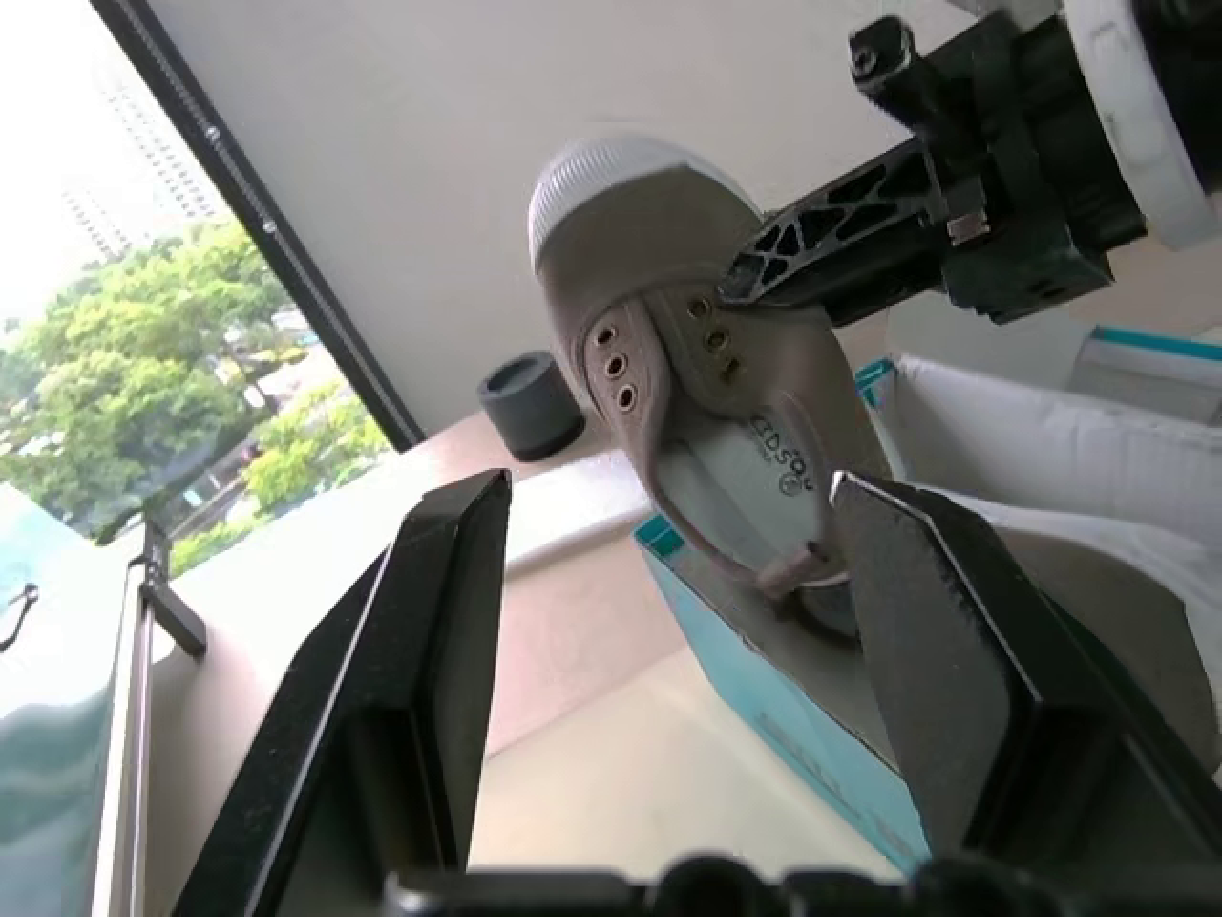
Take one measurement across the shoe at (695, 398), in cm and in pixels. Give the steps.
Physical span ≈ 6.1 cm
Edges: (621, 446), (825, 315)
Span in the image = √((825 − 621)² + (446 − 315)²) = 242 px
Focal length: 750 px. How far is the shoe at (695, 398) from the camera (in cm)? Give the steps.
Distance from the camera = focal length × physical span / span in the image = 750 × 6.1 / 242 = 18.9 cm
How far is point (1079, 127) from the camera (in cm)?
14.2
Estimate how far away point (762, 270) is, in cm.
18.7
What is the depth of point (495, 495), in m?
0.089
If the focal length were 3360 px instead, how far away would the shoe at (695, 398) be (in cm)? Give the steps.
Distance from the camera = focal length × physical span / span in the image = 3360 × 6.1 / 242 = 84.7 cm
